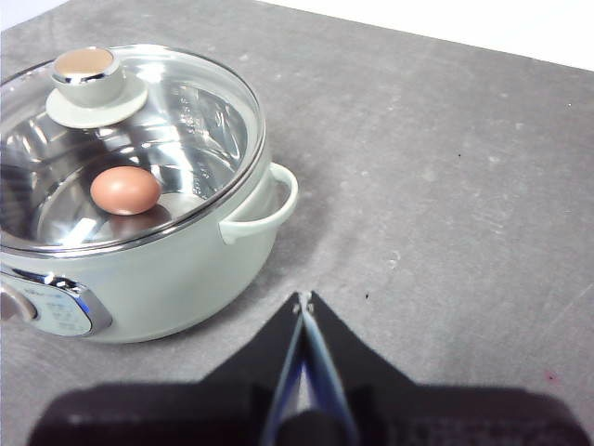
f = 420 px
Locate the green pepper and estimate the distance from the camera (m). not in the image
depth from camera for the point at (461, 221) 0.444 m
Where along the depth axis is the closed lid at (167, 111), counting from the camera? 0.411 m
Does the photo show an egg? yes
